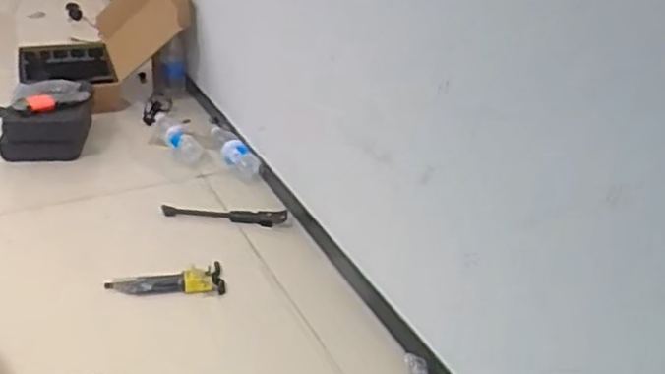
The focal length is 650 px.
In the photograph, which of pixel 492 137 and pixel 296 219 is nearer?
pixel 492 137

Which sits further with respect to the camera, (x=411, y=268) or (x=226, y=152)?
(x=226, y=152)

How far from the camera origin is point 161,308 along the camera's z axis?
1.159 meters

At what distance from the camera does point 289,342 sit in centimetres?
109.0

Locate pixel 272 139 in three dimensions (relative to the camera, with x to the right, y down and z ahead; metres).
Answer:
(-0.133, -0.106, 1.449)

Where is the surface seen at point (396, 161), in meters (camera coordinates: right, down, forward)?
(0.102, -0.040, 1.033)

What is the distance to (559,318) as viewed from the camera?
836 millimetres

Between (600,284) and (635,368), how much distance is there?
0.338 ft

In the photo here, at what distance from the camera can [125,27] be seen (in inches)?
79.51

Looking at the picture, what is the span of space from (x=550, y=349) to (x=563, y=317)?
0.052m

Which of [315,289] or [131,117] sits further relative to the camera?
[131,117]

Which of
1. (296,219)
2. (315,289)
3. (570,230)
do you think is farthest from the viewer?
(296,219)

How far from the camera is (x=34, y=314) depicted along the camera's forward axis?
113.0 cm

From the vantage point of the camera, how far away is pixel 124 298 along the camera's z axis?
45.92 inches

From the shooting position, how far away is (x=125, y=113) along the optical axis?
181.6 centimetres

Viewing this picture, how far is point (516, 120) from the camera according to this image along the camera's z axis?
0.792 m

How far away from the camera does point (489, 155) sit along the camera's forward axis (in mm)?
850

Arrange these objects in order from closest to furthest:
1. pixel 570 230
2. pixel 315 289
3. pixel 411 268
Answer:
pixel 570 230
pixel 411 268
pixel 315 289

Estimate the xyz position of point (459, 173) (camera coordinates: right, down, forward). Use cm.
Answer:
(17.8, -1.9, 90.8)

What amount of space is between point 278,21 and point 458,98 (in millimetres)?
1011

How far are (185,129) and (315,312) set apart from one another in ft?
2.550

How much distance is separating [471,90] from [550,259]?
23.8cm

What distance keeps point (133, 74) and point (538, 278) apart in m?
1.516
